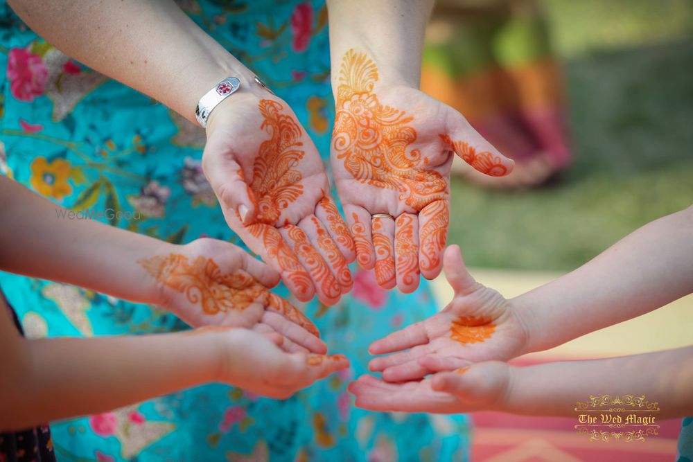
The bracelet @ (220, 97) is at a depth of eight hundred one millimetres.
